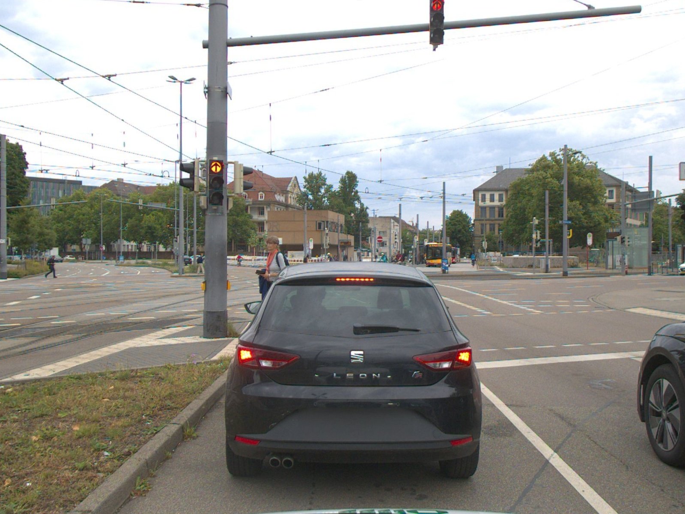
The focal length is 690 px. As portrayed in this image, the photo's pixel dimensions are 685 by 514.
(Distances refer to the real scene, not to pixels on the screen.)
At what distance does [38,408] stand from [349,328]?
11.9ft

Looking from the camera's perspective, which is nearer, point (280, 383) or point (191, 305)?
point (280, 383)

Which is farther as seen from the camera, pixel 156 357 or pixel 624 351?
pixel 624 351

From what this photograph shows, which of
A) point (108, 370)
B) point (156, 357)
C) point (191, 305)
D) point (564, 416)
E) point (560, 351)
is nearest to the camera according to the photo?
point (564, 416)

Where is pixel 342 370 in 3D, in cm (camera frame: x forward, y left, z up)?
(417, 0, -65)

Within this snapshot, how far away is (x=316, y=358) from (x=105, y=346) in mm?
8853

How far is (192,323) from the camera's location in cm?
1570

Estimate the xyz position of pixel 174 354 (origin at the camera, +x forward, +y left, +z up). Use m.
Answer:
(10.78, 2.60, -1.44)

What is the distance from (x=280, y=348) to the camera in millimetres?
4191

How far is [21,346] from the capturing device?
12.6 metres

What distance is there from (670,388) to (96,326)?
1358 cm

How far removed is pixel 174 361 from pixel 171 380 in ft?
6.80

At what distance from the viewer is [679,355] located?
514 centimetres

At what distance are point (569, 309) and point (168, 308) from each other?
1262 cm

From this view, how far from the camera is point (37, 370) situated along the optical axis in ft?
30.6

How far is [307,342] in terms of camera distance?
165 inches

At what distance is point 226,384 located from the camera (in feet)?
25.1

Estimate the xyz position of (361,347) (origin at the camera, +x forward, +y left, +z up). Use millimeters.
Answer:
(4204, -118, -523)

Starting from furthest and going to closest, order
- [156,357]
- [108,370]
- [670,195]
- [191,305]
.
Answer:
[670,195], [191,305], [156,357], [108,370]

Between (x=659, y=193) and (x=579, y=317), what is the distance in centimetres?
3705

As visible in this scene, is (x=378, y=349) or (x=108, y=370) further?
(x=108, y=370)

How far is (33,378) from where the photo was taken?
8.68m

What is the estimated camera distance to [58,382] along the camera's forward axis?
8072mm
